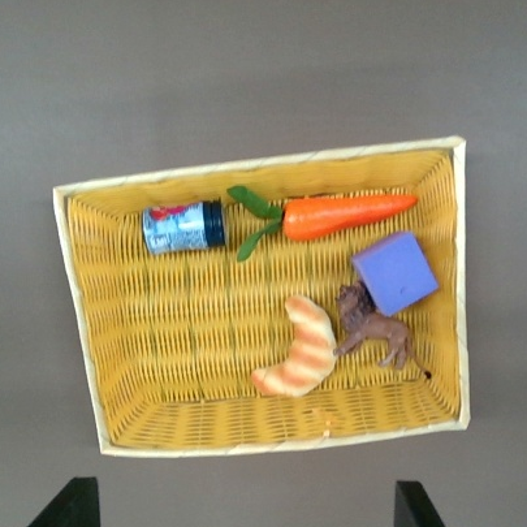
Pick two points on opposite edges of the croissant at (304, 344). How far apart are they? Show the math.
Real size ≈ 10.1 cm
Edge pixels: (281, 393), (322, 309)
Size in pixels = √((322 − 281)² + (393 − 309)²) = 93 px
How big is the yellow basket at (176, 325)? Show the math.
Real size ≈ 38.0 cm
Edge pixels: (80, 329), (463, 281)
Size in pixels = √((463 − 80)² + (329 − 281)²) = 386 px
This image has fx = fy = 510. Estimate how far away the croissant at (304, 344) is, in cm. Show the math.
Distance from the camera = focal length × real size ÷ size in pixels = 510 × 10.1 ÷ 93 = 55.4 cm
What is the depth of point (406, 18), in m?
0.501
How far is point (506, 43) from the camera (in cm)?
50.5
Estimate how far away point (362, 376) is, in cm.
56.5
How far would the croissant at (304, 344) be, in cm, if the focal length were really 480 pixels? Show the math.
Distance from the camera = focal length × real size ÷ size in pixels = 480 × 10.1 ÷ 93 = 52.1 cm
